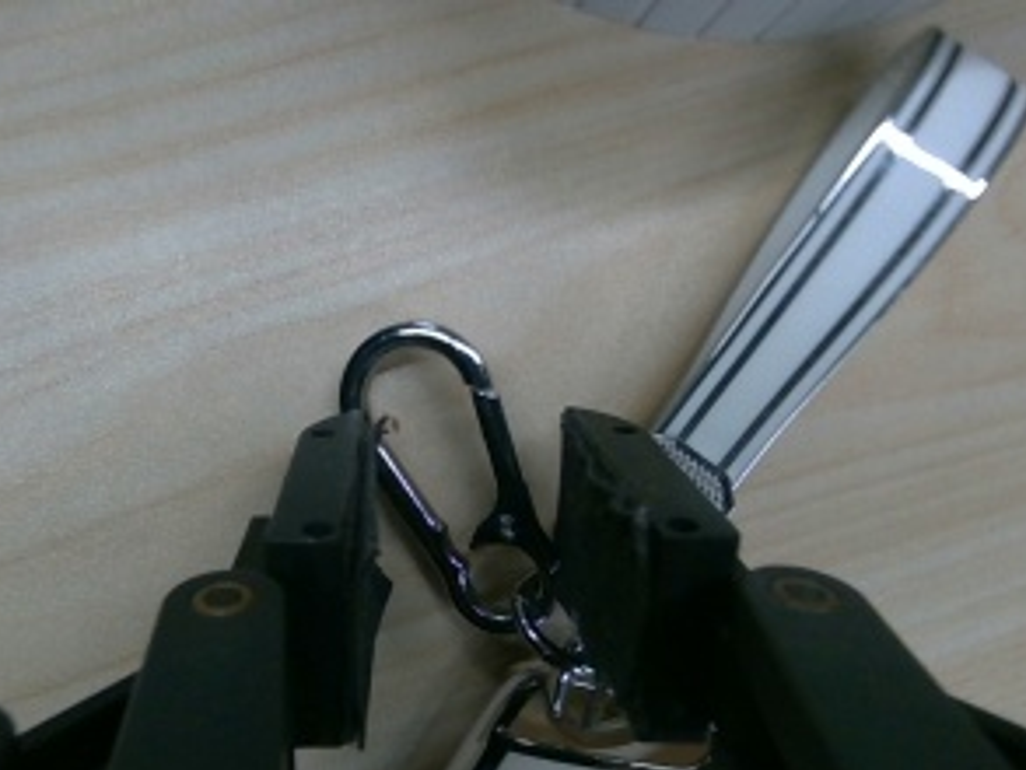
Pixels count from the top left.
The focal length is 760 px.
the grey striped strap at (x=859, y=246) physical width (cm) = 2.0
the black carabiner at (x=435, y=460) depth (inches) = 4.4
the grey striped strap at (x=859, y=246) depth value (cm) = 10.3
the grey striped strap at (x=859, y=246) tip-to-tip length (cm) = 6.3
